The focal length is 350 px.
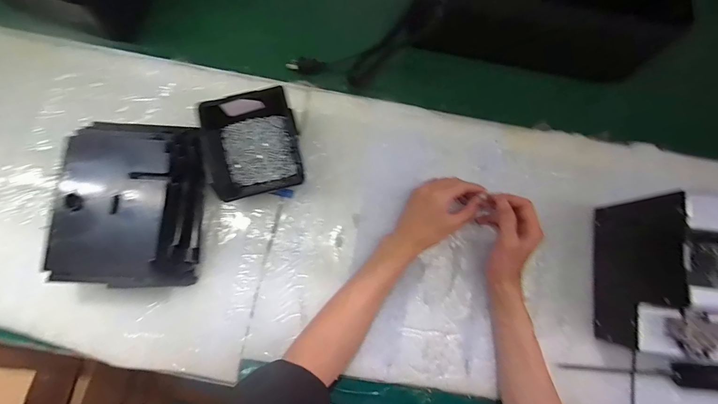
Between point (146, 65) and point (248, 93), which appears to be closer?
point (248, 93)

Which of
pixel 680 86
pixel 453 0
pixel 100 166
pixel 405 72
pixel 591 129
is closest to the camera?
pixel 100 166

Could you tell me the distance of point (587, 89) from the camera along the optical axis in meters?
0.783

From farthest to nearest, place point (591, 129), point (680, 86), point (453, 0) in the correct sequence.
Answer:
point (591, 129) → point (680, 86) → point (453, 0)

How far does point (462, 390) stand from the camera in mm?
462

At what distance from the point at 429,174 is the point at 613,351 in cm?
33.8

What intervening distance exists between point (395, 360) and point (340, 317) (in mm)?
99

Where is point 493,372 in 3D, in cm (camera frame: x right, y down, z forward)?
(17.9, 22.6, 46.5)

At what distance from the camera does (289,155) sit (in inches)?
19.78

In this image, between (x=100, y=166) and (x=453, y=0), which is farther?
(x=453, y=0)

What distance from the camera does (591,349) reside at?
0.473m

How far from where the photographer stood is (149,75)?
0.529 meters

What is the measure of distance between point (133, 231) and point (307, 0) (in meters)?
0.490

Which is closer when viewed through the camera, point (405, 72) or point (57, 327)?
point (57, 327)

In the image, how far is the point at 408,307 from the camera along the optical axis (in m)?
0.479

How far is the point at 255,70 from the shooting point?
67.4 centimetres

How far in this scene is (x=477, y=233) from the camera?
0.503 m

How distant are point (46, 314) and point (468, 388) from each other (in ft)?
1.840

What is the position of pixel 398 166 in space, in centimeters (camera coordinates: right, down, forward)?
(5.9, -5.3, 52.2)

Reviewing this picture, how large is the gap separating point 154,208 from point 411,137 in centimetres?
35.5

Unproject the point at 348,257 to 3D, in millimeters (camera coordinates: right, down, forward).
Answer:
(-14, 77, 487)

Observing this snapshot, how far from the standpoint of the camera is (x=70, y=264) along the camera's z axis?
409 millimetres

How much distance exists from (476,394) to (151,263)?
43.9 cm
